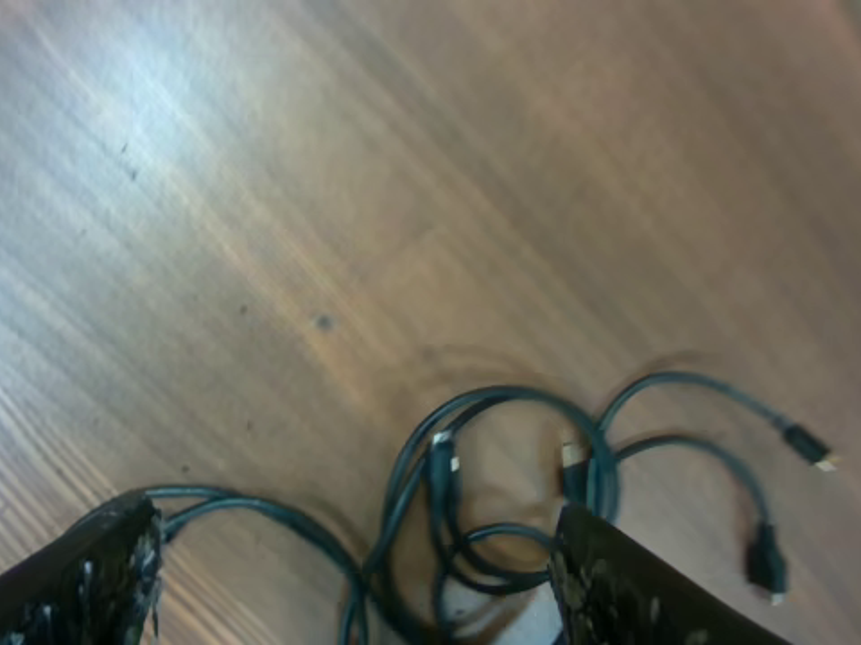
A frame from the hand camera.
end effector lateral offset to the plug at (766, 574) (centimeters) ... right by 26.5
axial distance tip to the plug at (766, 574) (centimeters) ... 19.7
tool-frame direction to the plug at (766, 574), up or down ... down
